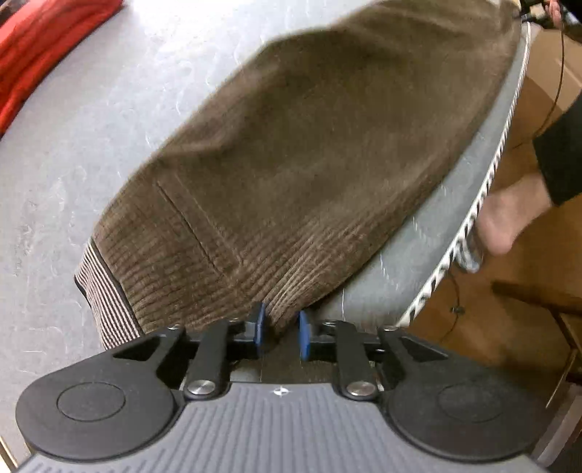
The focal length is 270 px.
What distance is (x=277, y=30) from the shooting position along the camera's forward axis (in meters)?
0.328

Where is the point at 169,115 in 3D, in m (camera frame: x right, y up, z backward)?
(-0.151, 0.166, -0.293)

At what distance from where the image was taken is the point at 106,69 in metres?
0.340

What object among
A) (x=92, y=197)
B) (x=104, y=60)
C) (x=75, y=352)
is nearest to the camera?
(x=75, y=352)

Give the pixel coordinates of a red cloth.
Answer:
[40, 47]

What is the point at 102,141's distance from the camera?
29.1cm

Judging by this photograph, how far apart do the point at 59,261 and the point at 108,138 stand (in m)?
0.178

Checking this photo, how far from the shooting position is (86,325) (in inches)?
8.92

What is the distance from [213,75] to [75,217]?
0.264m

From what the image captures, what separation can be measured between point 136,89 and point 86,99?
128 mm

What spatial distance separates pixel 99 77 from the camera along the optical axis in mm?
335

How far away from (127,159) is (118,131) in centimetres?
6.2

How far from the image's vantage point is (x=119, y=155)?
11.06 inches

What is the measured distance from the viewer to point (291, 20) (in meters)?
0.333

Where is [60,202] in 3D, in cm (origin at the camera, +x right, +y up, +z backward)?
(-31.3, 5.9, -26.8)

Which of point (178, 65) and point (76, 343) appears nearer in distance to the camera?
point (76, 343)

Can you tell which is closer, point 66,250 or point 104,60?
point 66,250

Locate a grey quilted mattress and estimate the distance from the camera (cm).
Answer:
(91, 146), 29.1 cm

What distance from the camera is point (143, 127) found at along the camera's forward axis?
0.290 metres
